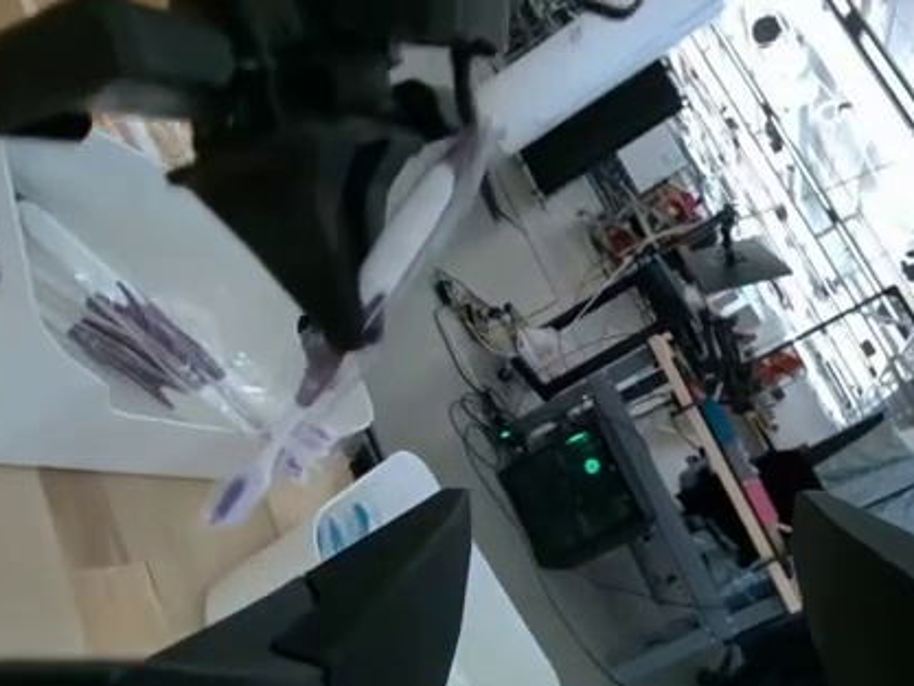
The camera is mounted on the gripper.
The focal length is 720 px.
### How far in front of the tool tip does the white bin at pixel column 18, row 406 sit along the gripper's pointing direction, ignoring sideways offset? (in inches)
About 6.1 inches, forward only.

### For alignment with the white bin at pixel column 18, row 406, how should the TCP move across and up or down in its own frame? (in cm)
Shift 21.9 centimeters to the left and 4.2 centimeters down.

